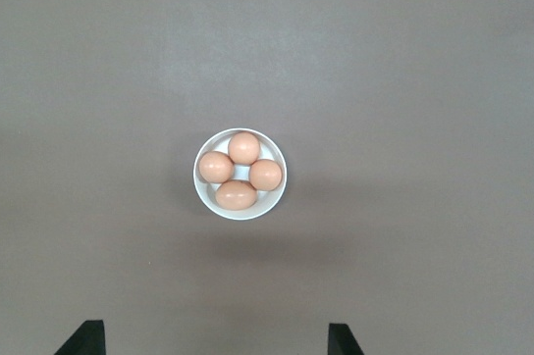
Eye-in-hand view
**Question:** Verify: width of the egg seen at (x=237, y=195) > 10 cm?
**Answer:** No

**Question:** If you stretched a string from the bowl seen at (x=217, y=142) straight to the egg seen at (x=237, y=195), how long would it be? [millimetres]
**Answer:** Roughly 75 mm

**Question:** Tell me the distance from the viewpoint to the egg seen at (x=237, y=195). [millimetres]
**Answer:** Roughly 489 mm

